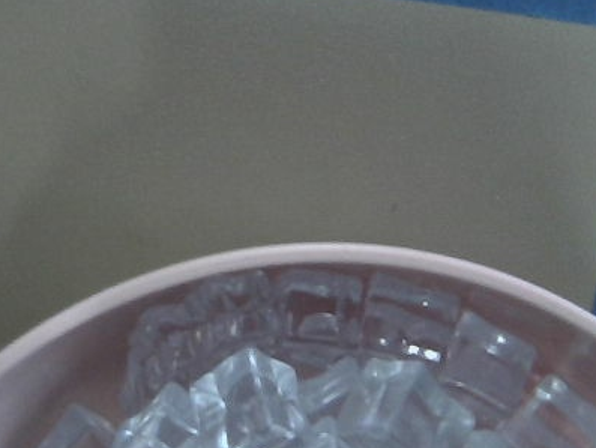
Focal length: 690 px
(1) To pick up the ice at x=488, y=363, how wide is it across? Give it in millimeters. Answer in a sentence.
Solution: The ice at x=488, y=363 has a width of 21 millimeters.
